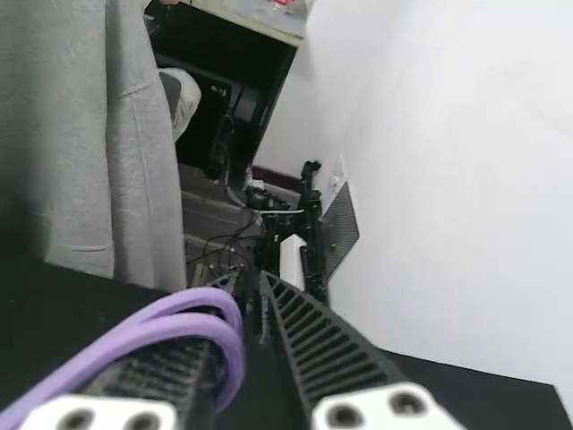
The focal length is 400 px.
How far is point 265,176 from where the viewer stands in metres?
1.93

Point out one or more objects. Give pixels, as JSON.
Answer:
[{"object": "lilac woven strap", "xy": [160, 336]}]

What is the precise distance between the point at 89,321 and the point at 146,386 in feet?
1.06

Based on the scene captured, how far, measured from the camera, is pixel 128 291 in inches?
15.70

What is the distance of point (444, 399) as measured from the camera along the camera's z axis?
43.6 centimetres

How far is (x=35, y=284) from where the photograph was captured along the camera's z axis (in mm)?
366

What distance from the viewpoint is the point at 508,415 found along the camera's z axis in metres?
0.46

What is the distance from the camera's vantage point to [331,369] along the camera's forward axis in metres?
0.09

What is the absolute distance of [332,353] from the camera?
0.314 feet

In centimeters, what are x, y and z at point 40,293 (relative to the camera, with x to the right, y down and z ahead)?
(-22.6, 7.0, 36.3)

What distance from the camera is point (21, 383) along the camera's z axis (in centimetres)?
30.7

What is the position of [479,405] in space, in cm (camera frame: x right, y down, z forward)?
(20.7, 21.0, 44.9)
